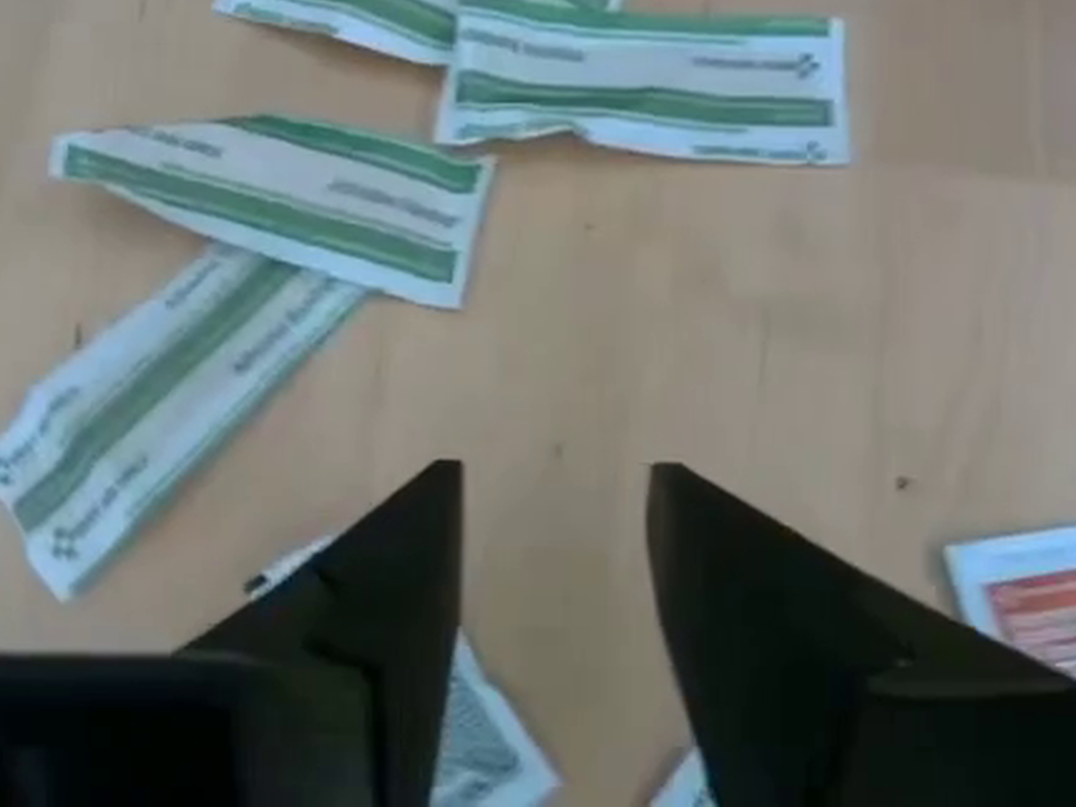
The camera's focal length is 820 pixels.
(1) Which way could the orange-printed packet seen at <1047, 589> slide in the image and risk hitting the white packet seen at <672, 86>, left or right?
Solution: left
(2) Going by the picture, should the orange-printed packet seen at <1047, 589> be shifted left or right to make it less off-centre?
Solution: left
